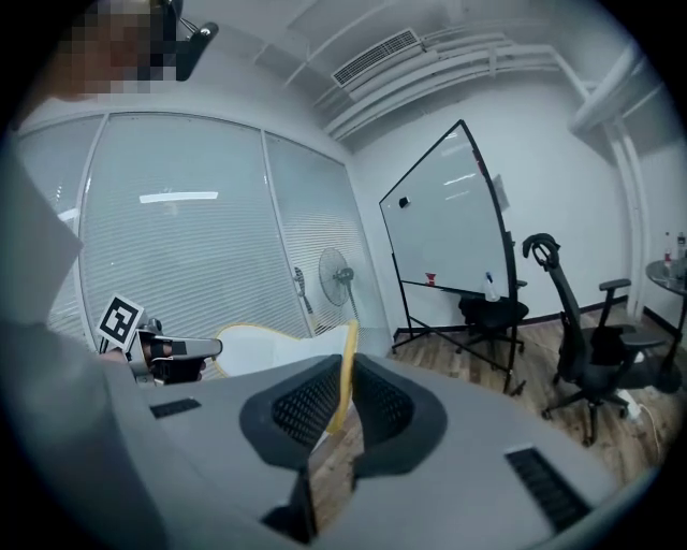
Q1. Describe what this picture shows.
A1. A fisheye view from a gripper shows a room with a whiteboard on a stand, black office chairs, a glass partition with blinds, and a person at the left with a blurred face.

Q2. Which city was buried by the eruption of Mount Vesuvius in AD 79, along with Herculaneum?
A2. Pompeii

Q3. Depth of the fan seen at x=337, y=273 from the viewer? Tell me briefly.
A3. About 135 cm from the camera.

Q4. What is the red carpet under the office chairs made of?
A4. There is no red carpet under the chairs; the floor has a brown wood look.

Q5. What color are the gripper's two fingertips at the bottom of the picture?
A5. Black

